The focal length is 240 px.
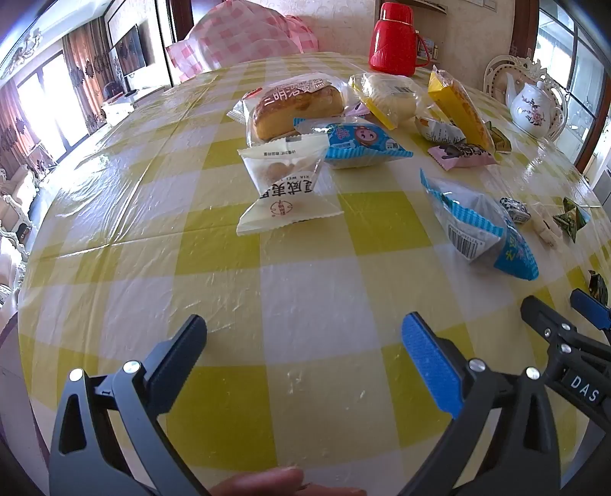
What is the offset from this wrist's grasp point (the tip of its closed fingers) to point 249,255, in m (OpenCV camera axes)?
(-0.034, -0.032, 0.010)

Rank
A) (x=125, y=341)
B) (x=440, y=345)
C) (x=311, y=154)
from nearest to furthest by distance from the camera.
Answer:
(x=440, y=345), (x=125, y=341), (x=311, y=154)

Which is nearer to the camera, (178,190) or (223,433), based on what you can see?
(223,433)

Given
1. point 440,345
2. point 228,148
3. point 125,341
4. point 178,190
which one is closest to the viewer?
point 440,345

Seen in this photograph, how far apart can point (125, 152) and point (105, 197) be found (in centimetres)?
11.0

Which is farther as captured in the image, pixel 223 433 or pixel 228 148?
pixel 228 148

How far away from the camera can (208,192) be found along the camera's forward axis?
176mm

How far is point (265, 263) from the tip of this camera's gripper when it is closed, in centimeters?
3.6

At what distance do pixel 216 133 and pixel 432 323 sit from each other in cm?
28.2

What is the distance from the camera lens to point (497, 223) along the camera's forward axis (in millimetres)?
106

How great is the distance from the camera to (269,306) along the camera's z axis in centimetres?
12.1

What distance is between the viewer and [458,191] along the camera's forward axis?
12.1 cm

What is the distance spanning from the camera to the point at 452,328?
11.0 cm

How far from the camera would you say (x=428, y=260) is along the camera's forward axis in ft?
0.449

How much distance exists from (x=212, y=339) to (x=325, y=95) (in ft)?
0.736

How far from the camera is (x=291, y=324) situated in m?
0.115

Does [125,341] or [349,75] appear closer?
[125,341]

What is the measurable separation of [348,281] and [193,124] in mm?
300

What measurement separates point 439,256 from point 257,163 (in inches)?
5.34

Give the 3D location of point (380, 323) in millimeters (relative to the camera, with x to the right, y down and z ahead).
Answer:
(39, 38, 114)

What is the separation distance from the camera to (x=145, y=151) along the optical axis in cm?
23.6

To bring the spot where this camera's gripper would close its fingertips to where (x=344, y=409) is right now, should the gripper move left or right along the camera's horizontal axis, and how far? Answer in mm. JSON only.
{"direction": "right", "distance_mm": 18}

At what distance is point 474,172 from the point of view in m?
0.201

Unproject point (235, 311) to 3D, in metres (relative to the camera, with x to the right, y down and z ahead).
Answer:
(-0.037, 0.032, 0.119)

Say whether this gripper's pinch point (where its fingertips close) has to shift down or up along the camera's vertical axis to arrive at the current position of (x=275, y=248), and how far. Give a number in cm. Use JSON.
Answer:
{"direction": "up", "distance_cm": 3.6}

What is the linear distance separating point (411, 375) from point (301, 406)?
0.056 m

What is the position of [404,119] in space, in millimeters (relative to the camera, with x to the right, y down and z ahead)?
(116, -153, 226)
